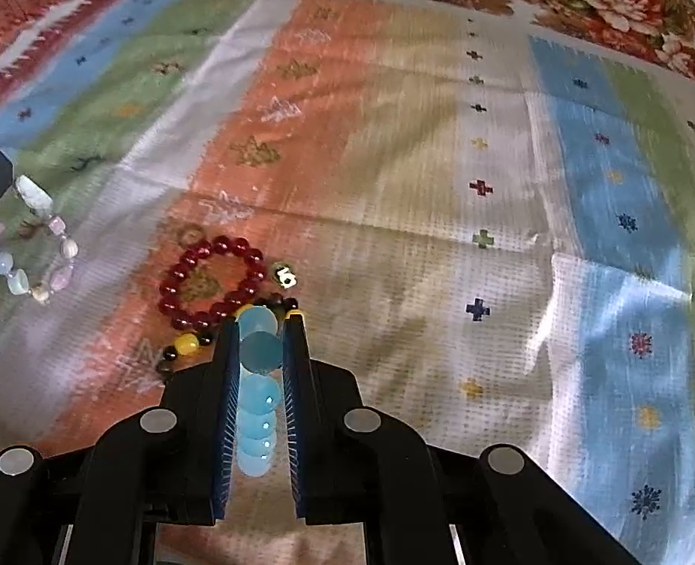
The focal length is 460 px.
Q: Tell me how far into the scene point 468,358 sits, measured from the camera. (in millimeters) Number only.
A: 278
Q: So which is further, point 121,413 or the striped bedspread at pixel 494,122?
A: striped bedspread at pixel 494,122
Q: How far is point 19,326 from where the picture was taken in millimeters? Number only.
A: 251
Q: How far apart, point to point, are point 121,413 and point 19,326 in millimeters? Number only.
A: 100
